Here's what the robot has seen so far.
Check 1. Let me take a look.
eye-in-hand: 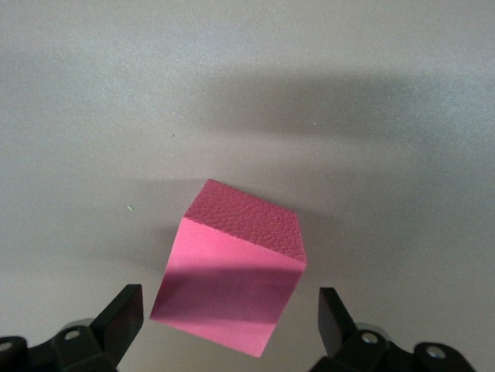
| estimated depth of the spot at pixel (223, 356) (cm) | 23 |
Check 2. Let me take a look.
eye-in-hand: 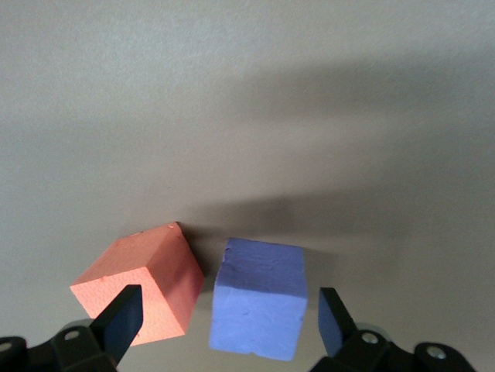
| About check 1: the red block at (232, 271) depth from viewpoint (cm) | 14 |
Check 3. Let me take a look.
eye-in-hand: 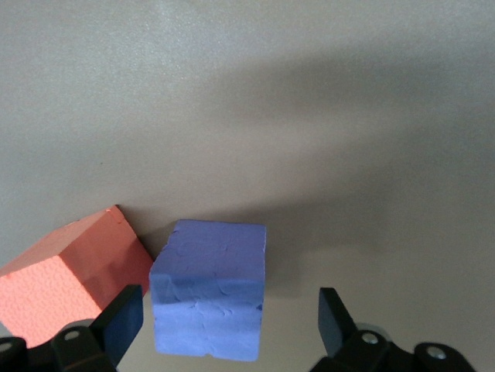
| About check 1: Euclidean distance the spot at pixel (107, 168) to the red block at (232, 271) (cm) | 11 |
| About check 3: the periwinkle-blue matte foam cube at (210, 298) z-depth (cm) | 16 |
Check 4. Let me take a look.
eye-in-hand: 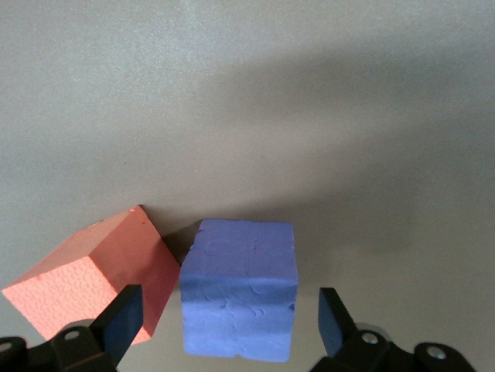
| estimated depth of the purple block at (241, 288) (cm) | 15 |
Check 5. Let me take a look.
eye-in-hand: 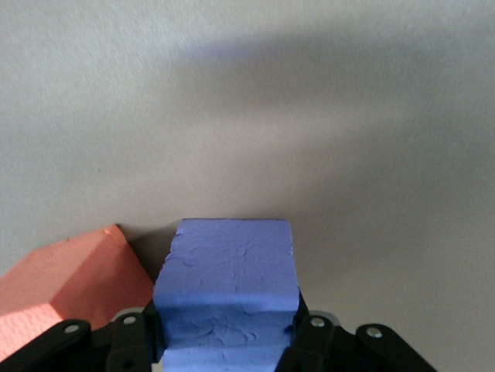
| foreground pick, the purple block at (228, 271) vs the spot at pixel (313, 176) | purple block at (228, 271) |
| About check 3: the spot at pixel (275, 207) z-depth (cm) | 20 |
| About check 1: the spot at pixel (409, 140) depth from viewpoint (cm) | 17 |
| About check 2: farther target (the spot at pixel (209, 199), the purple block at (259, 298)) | spot at pixel (209, 199) |
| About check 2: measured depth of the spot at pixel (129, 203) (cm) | 24 |
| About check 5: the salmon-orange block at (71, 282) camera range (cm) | 12 |
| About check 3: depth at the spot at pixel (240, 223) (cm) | 20 |
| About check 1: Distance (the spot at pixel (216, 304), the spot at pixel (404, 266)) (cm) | 13 |
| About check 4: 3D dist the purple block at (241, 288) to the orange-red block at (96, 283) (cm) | 7 |
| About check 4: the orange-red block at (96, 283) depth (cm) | 15 |
